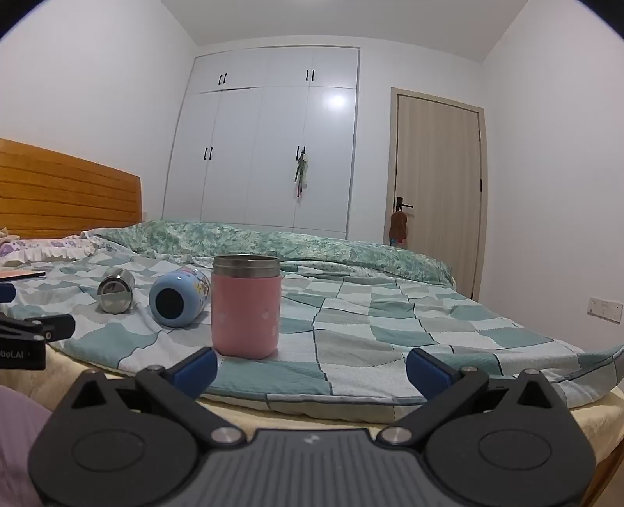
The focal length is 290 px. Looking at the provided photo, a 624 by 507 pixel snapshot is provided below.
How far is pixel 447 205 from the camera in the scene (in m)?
2.272

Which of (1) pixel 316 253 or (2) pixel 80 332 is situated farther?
(1) pixel 316 253

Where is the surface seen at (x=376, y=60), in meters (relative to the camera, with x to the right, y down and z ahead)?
(0.603, -2.131, 2.156)

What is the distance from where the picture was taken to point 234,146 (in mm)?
2375

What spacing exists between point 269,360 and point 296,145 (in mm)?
2373

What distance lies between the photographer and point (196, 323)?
1.398ft

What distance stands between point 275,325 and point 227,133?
2593mm

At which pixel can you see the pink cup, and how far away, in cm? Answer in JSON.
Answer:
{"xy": [247, 306], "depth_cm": 30.5}

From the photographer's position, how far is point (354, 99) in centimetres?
223.0

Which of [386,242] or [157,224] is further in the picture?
[386,242]

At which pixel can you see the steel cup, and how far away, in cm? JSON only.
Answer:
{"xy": [116, 296], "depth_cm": 39.9}

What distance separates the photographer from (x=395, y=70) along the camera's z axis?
2154mm

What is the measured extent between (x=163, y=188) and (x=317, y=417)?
284.8 cm

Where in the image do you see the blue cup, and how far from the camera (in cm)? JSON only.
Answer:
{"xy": [179, 298], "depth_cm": 39.0}

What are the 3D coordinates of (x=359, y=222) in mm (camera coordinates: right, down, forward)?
(381, -484, 2350)

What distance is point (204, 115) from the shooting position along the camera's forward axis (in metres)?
2.364

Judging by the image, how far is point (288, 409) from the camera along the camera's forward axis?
8.44 inches

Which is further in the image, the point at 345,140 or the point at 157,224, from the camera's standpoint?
the point at 345,140

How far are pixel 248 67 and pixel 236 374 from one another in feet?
10.030

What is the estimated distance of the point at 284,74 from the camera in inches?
88.65
